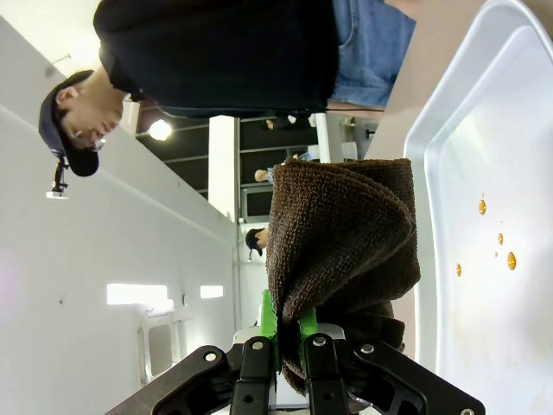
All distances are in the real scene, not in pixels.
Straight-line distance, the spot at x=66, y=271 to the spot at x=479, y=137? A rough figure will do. 2.2 metres
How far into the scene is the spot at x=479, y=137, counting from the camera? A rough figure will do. 0.2 metres
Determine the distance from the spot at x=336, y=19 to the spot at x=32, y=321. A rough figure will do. 2.0 metres
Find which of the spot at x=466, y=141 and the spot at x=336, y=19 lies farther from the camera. the spot at x=336, y=19
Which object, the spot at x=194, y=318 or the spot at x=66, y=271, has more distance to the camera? the spot at x=194, y=318
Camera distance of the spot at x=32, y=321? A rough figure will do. 1.4 metres
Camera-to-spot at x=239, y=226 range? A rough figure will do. 5.2 metres
